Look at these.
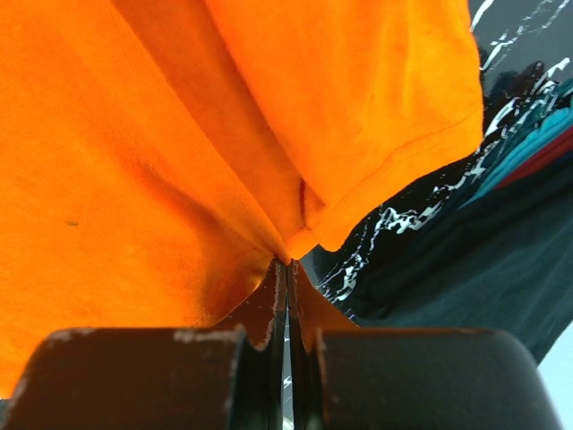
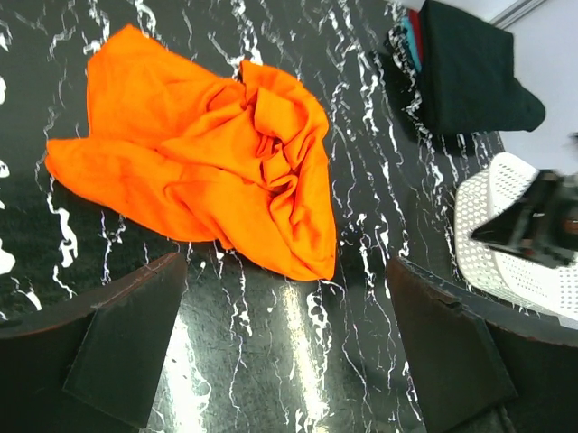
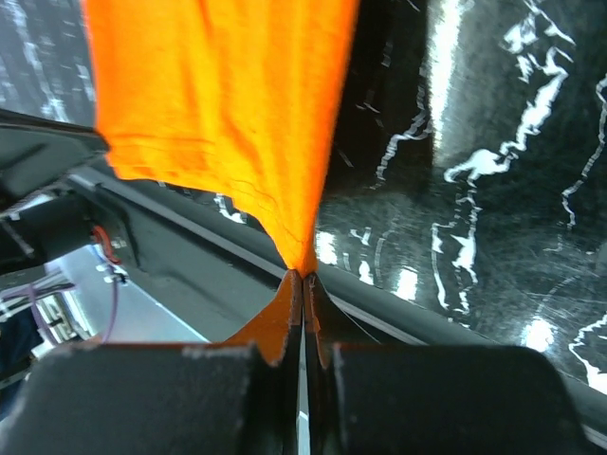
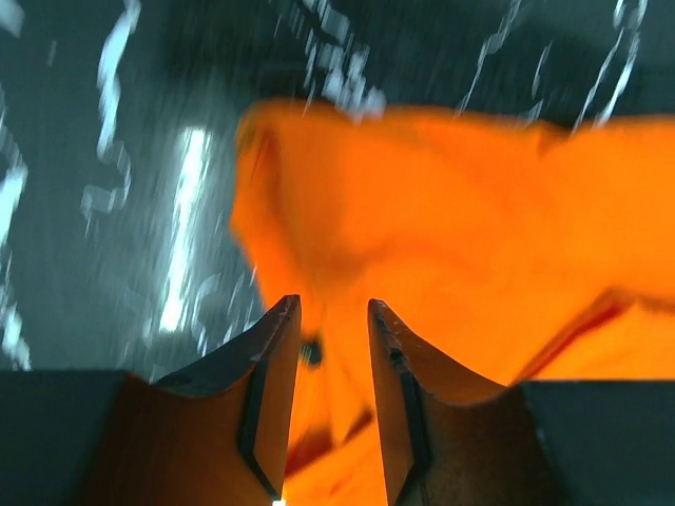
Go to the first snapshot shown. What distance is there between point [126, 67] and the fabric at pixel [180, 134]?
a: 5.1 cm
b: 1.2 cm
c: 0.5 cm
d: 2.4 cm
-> d
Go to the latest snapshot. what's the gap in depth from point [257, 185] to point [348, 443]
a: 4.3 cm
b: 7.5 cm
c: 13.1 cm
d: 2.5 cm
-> a
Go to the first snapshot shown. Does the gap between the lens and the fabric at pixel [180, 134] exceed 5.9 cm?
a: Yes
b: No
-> a
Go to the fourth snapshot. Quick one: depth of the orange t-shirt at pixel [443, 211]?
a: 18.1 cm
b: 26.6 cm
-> a
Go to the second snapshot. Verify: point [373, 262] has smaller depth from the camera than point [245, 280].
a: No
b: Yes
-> a
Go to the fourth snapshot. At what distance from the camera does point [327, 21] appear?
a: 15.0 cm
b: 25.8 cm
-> a
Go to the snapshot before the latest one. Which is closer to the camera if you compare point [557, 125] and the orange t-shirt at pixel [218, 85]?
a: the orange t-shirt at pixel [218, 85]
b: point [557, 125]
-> b
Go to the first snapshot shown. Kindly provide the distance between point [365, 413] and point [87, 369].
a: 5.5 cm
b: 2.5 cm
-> b
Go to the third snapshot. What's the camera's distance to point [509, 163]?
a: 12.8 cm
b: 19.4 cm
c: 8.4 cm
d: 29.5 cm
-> a
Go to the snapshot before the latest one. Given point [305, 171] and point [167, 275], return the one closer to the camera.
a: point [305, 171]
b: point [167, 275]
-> a
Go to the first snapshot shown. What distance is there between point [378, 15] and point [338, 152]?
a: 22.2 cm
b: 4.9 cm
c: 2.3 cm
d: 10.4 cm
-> b
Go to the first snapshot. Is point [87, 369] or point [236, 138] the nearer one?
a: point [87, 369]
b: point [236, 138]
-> a
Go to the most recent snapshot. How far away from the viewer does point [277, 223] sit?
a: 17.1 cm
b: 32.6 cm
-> a
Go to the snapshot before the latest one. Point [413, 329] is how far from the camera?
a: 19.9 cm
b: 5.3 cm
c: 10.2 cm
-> a
